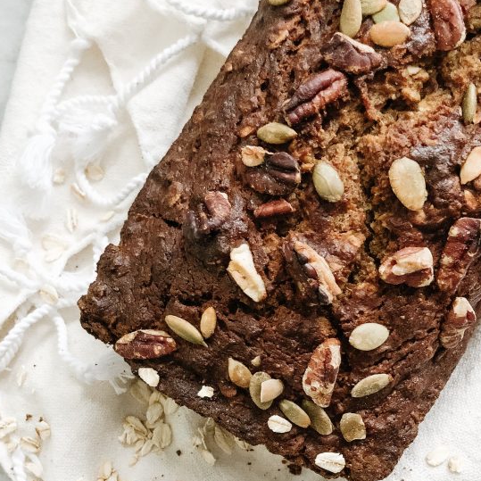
Measured from the camera, the pecan half at (460, 252) is 37.1 centimeters away.
